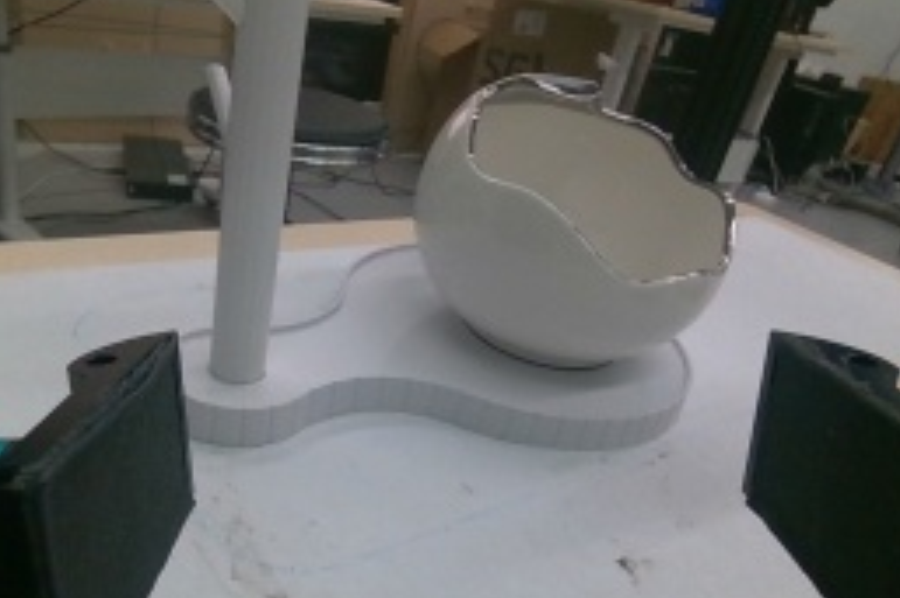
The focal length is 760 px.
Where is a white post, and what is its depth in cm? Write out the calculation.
Location: (239, 285)
Edges: (226, 163), (289, 169)
Size in the image = √((289 - 226)² + (169 - 163)²) = 63 px
Real size ≈ 2.0 cm
Distance from the camera = focal length · real size / size in the image = 760 · 2.0 / 63 = 24.1 cm
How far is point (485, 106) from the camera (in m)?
0.324
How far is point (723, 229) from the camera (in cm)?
33.1
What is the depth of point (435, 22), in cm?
260.7
